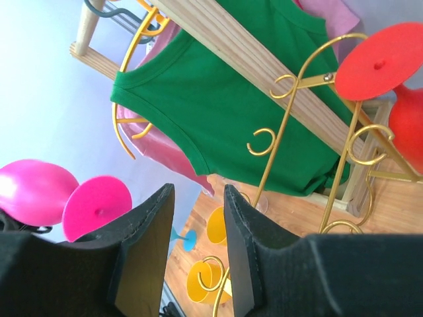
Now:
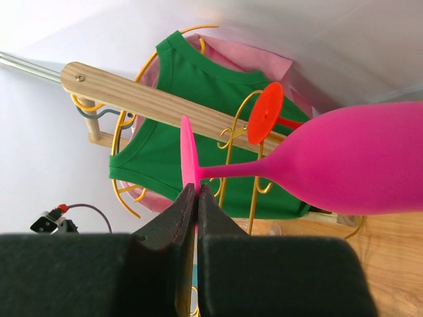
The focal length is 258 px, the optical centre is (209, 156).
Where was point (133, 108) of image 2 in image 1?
[176, 12]
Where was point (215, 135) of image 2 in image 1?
[260, 81]
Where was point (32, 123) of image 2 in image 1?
out of view
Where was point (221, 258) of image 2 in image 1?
on the gripper
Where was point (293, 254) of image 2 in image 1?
on the gripper
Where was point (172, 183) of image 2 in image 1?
[186, 128]
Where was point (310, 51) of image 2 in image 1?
[390, 11]
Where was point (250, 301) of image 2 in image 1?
on the gripper
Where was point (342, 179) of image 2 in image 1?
out of view
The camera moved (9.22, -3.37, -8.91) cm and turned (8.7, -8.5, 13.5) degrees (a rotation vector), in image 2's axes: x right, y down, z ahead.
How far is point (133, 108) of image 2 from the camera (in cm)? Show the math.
Same point in image 1: (176, 12)
Lens distortion: small
Without the rotation = (176, 12) rotated by (-8.7, 8.5, -13.5) degrees = (189, 67)
Disparity in x = 189 - 133 = 56 px
Pixels from centre = 189 - 209 = -20 px
Depth = (focal length · move right - pixels from centre · move ahead) / disparity = (258 · 9.22 - (-20) · (-8.91)) / 56 = (2378.76 - 178.2) / 56 = 2200.56 / 56 = 39.3 cm
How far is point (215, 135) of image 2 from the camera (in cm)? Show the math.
Same point in image 1: (260, 81)
Lens distortion: small
Without the rotation = (260, 81) rotated by (-8.7, 8.5, -13.5) degrees = (284, 106)
Disparity in x = 284 - 215 = 69 px
Pixels from centre = 284 - 209 = 75 px
Depth = (focal length · move right - pixels from centre · move ahead) / disparity = (258 · 9.22 - 75 · (-8.91)) / 69 = (2378.76 - (-668.25)) / 69 = 3047.01 / 69 = 44.2 cm
